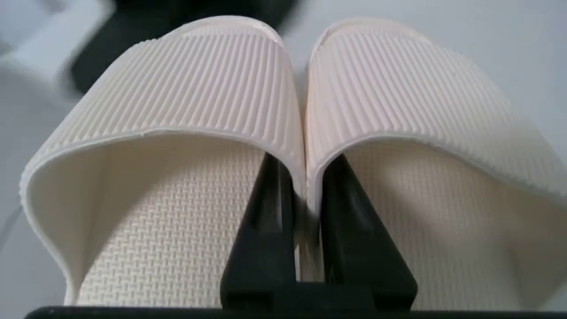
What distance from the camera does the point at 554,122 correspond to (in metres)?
0.25

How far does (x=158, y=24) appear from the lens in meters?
0.29

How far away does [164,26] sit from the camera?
0.938 feet

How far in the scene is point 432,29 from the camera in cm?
30.6

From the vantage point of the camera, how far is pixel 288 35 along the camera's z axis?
30.2 centimetres
